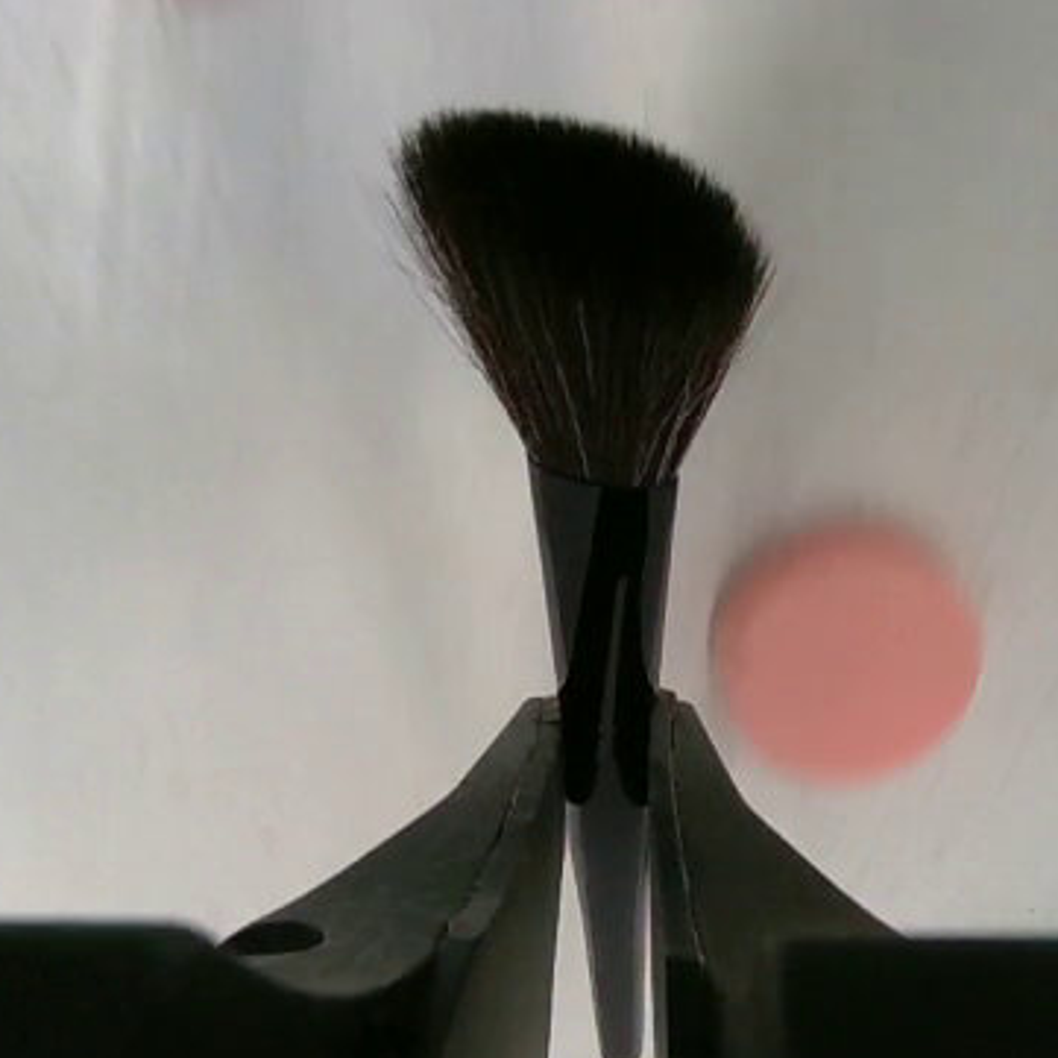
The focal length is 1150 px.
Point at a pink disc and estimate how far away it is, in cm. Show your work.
Pixel: (845, 631)
Edge pixels: (730, 710), (958, 596)
Size in the image = √((958 − 730)² + (710 − 596)²) = 255 px
True size ≈ 5.2 cm
Depth = focal length × true size / size in the image = 1150 × 5.2 / 255 = 23.5 cm
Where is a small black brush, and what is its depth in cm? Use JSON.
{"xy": [596, 274], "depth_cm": 10.4}
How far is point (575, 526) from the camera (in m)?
0.121
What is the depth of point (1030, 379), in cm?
22.9
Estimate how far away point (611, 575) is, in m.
0.125
